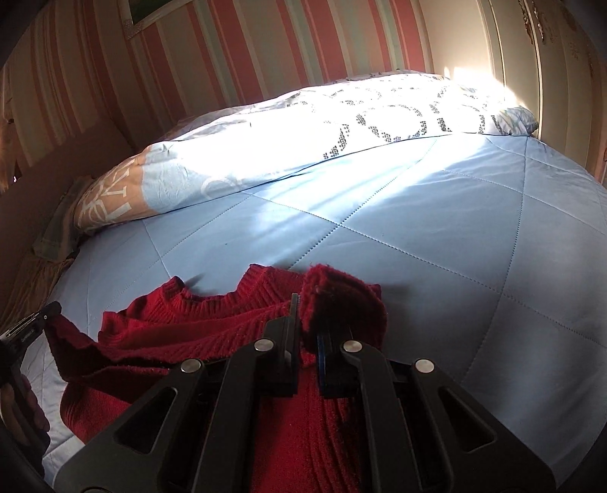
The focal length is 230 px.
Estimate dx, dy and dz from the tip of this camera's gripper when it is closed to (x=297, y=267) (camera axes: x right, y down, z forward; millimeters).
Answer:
(-9, -2, 180)

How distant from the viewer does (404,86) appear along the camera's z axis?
575mm

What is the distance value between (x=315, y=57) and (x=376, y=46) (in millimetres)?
382

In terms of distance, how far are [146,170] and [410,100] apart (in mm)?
756

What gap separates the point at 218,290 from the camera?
0.310 metres

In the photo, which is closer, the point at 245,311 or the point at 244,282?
the point at 245,311

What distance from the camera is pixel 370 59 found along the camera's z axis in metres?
1.040

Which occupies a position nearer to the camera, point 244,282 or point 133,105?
point 244,282

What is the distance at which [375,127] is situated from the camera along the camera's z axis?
1.492ft

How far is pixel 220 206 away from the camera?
51.1 centimetres

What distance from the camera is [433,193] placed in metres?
0.349

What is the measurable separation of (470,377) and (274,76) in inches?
59.72

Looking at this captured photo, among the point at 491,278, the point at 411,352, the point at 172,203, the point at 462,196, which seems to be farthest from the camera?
the point at 172,203

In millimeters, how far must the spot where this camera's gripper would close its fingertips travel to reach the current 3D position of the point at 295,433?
117

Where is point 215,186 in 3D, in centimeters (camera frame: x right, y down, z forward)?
(-21.4, -13.5, 52.9)

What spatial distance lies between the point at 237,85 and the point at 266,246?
129.7cm

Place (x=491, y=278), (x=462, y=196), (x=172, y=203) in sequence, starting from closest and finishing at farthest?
1. (x=491, y=278)
2. (x=462, y=196)
3. (x=172, y=203)

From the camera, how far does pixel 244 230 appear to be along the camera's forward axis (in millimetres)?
404

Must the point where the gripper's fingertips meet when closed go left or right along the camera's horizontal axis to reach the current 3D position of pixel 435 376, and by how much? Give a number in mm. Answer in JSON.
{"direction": "right", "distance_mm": 40}

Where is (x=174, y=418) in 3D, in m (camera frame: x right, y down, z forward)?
(-0.034, 0.047, 0.042)

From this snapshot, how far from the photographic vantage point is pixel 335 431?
13.8cm

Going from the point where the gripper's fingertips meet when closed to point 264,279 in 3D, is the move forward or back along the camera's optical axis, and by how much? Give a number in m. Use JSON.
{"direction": "forward", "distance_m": 0.152}

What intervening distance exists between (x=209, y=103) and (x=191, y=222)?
45.52 inches

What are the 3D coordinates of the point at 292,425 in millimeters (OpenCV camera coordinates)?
(-9, 147, 146)

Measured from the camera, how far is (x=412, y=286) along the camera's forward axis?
24.2cm

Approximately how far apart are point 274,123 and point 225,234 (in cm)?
29.7
